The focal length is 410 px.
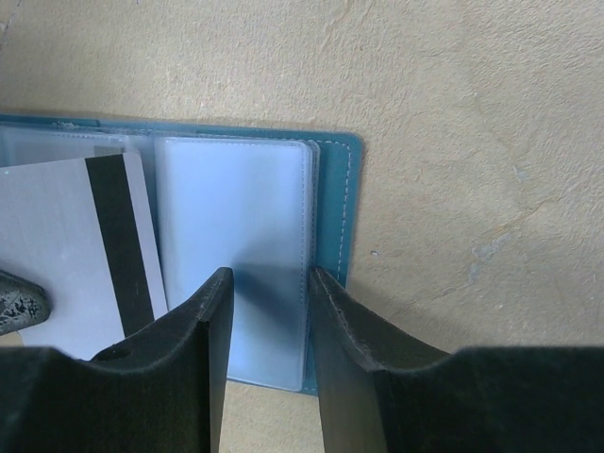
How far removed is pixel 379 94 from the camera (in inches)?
5.37

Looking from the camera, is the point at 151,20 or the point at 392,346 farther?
the point at 151,20

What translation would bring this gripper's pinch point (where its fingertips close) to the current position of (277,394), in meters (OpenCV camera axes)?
(0.001, 0.054, 0.024)

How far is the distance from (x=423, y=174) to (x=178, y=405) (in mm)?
108

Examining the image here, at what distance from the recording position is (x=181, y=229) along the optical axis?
15.5 cm

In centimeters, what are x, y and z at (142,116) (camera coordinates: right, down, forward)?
(-6.1, -4.2, 15.5)

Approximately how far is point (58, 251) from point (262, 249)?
0.239 ft

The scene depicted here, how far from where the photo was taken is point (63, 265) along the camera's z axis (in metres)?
0.14

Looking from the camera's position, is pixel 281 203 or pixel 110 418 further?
pixel 281 203

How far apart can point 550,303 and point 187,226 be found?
0.13 meters

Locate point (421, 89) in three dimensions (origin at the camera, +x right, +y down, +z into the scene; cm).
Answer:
(3.8, -4.4, 13.3)

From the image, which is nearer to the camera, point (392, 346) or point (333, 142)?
point (392, 346)

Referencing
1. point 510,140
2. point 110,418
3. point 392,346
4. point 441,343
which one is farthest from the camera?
point 441,343

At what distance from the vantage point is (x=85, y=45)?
152 mm

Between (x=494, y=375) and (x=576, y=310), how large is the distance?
13.2 cm

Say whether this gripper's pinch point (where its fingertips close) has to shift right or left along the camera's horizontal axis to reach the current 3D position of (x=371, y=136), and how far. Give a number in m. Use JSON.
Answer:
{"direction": "right", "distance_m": 0.035}

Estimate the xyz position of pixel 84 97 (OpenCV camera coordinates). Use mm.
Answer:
(-87, -51, 158)

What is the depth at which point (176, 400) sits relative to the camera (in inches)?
2.37

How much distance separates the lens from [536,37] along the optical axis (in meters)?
0.12

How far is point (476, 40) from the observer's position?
0.13m

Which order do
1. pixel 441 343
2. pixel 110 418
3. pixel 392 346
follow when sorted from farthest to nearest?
pixel 441 343, pixel 392 346, pixel 110 418

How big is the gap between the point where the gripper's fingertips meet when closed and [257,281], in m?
0.008

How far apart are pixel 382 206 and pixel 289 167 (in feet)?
0.12

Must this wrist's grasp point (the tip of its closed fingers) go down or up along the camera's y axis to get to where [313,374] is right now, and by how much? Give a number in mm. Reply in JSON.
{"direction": "down", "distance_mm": 42}

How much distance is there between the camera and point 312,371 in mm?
164

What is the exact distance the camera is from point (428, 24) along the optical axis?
0.422 ft

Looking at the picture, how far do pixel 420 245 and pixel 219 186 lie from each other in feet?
0.24
